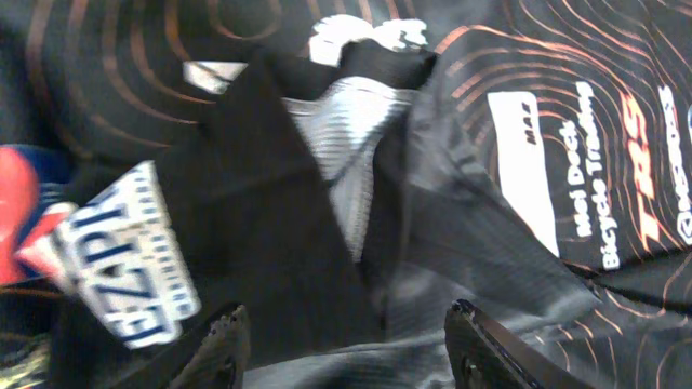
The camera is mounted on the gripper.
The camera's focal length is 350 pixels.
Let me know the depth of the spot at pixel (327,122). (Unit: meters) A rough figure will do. About 0.13 meters.
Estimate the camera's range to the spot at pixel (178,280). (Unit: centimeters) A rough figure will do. About 11 centimeters from the camera.
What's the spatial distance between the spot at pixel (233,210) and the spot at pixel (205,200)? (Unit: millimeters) 9 millimeters or so.
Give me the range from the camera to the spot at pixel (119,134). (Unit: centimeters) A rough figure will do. That's 11 centimeters.
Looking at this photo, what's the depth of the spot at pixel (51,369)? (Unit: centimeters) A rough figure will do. It's about 10 centimeters away.
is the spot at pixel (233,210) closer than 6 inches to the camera yes
